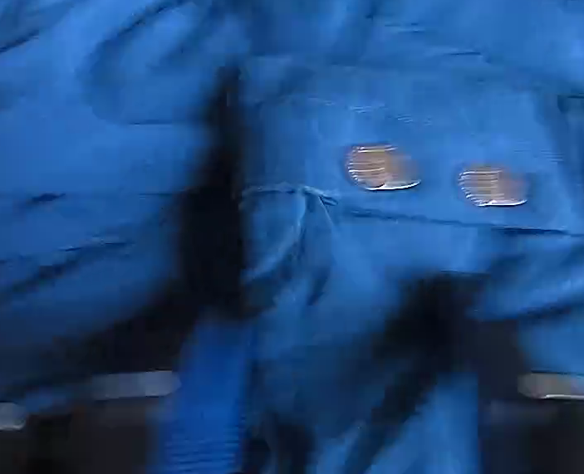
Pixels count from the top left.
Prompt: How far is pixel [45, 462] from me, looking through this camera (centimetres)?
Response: 7.1 cm

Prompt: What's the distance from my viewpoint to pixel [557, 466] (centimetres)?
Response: 6.4 cm

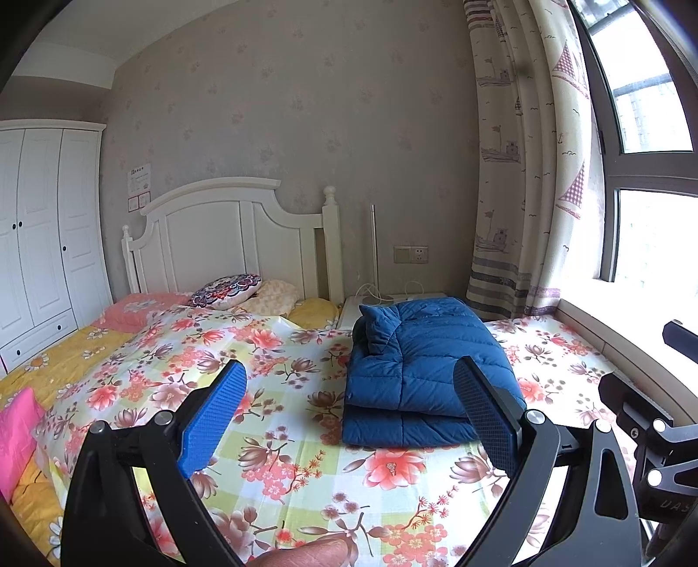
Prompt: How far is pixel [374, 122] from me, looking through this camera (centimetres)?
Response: 114.7 cm

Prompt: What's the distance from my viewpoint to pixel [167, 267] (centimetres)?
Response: 141.8 cm

